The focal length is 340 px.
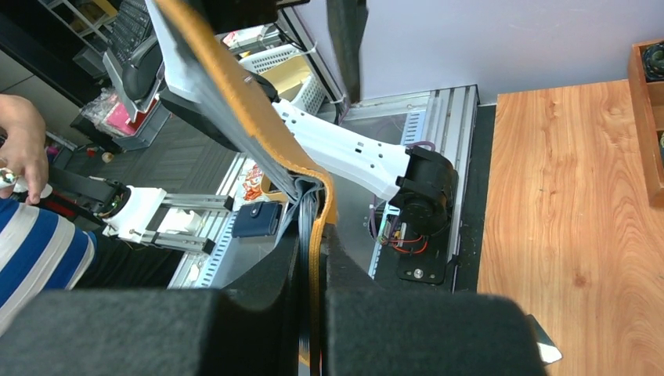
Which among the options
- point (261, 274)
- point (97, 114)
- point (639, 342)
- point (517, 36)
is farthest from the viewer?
point (97, 114)

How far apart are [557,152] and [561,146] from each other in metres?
0.013

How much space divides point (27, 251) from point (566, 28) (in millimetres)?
1203

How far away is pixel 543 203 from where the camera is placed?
1.577 feet

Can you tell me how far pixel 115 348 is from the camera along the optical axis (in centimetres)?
3.0

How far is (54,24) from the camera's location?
11.452ft

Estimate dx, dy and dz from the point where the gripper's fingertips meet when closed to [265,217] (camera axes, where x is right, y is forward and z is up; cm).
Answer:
(-12.4, 53.8, -4.4)

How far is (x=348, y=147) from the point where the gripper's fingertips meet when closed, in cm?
29.5

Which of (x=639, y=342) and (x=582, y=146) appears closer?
(x=639, y=342)

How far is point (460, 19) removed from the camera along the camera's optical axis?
57.0 centimetres

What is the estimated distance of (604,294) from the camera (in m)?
0.391

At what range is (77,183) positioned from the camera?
2.706ft

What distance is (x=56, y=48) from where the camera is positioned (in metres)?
3.459

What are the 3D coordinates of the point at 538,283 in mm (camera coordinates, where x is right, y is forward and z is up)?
(268, 427, -125)

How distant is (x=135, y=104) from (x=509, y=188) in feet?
1.867

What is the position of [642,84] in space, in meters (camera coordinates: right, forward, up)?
(0.436, 0.464, 0.140)

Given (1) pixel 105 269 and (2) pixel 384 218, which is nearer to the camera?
(2) pixel 384 218

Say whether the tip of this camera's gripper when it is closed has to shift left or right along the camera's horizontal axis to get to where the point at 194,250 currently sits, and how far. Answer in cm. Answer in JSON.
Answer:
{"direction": "left", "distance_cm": 28.9}

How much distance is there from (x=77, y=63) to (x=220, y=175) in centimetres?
271.9

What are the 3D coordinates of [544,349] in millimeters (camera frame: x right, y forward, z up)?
(250, 386, -190)

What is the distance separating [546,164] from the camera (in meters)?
0.509

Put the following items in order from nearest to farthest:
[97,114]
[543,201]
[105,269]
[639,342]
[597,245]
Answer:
[639,342] < [597,245] < [543,201] < [105,269] < [97,114]

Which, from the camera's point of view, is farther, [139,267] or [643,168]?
[139,267]

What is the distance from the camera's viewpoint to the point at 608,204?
44.1 cm

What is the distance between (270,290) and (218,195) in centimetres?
77.8

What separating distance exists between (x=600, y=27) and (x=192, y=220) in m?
0.873

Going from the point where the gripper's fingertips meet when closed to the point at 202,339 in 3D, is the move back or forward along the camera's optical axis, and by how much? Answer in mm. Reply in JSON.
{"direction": "back", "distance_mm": 118}
